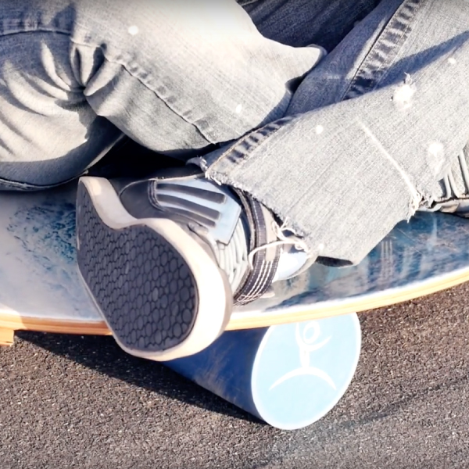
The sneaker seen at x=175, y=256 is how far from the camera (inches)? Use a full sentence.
The photo places the sneaker seen at x=175, y=256 at a depth of 40.8 in.
